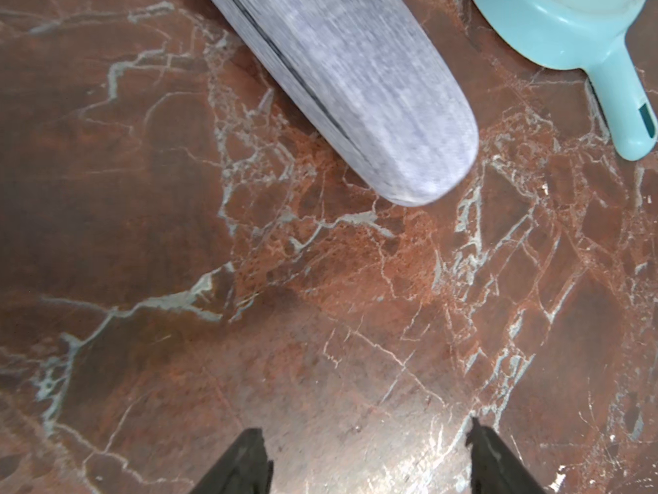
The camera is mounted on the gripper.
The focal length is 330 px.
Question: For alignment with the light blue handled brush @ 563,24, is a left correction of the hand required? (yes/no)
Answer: no

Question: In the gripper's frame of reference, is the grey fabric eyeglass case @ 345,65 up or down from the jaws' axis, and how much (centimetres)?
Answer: 9.2 centimetres up

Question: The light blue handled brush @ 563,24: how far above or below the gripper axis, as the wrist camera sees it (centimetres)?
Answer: 11.3 centimetres up

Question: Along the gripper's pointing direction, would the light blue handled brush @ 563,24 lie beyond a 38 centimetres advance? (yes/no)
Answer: no

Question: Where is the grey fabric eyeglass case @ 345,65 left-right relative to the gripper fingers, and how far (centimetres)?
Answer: 0.8 centimetres to the left

